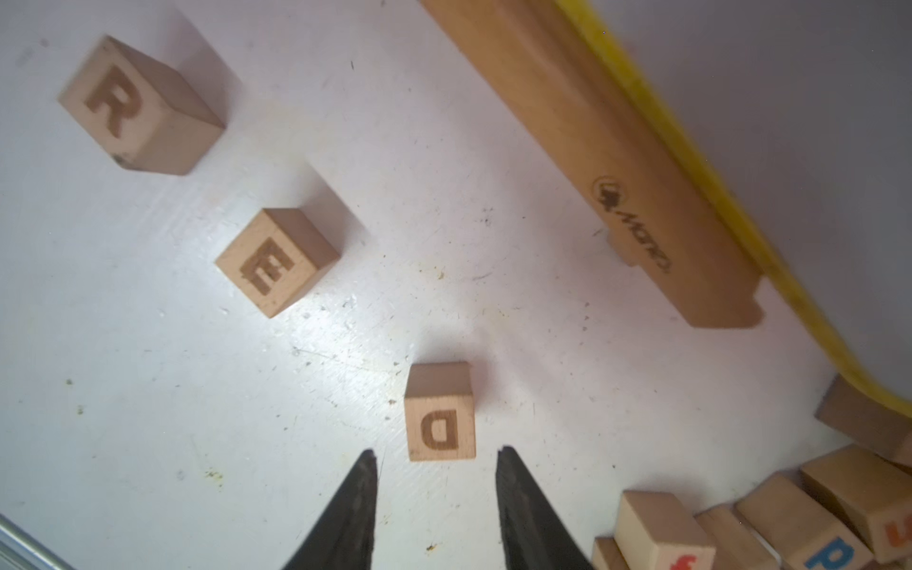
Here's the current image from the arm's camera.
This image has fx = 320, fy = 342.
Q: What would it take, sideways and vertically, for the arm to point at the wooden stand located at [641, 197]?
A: right: 60 millimeters / up: 66 millimeters
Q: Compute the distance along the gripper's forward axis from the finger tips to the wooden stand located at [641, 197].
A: roughly 36 millimeters
